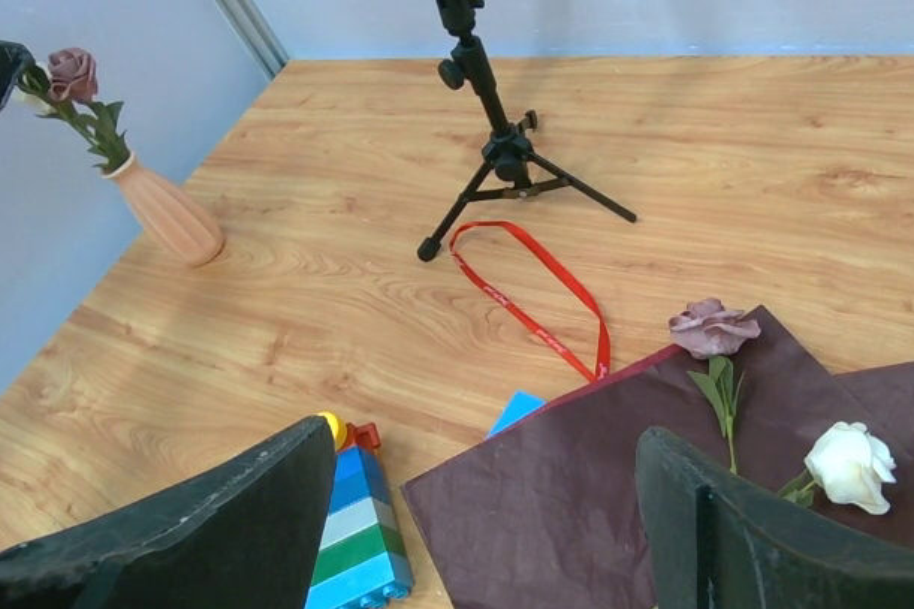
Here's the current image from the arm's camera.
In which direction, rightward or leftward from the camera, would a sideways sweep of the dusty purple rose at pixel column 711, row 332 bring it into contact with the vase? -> leftward
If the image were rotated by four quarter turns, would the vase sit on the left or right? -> left
